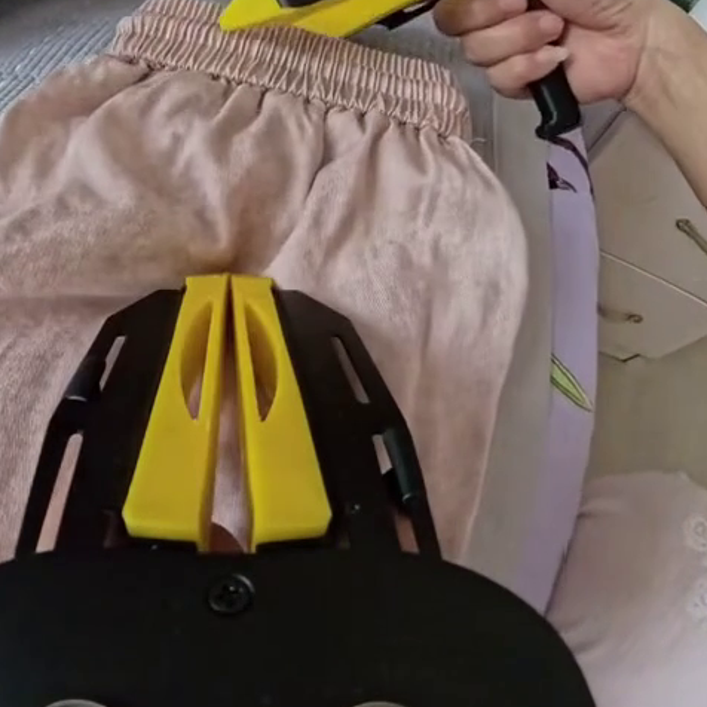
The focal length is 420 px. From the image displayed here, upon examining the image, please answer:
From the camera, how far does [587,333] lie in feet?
0.834

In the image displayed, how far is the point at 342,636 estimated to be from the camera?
0.167 feet

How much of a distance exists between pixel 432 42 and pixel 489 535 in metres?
0.350

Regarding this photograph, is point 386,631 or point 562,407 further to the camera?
point 562,407

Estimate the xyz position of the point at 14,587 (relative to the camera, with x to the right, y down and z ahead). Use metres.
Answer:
(-0.043, 0.036, 0.042)

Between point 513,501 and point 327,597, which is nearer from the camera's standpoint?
point 327,597

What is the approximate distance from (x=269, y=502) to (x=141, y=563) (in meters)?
0.024

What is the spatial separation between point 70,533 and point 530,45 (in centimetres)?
24.7

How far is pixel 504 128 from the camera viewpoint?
0.913ft

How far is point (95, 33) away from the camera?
9.32 inches

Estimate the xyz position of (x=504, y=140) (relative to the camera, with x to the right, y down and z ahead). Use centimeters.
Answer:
(11.6, -14.4, 27.4)

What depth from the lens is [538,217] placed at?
0.858ft

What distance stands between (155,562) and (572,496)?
0.743 ft

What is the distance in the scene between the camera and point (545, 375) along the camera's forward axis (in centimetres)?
22.9

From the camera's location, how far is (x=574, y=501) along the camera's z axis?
21.6 centimetres

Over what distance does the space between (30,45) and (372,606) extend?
43.5cm

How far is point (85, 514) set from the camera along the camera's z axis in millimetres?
59

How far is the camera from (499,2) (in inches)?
5.94

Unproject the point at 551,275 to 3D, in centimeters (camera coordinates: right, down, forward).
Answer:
(12.6, -4.3, 25.3)

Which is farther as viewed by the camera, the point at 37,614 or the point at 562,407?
the point at 562,407

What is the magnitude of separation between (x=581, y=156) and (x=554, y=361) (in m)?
0.201
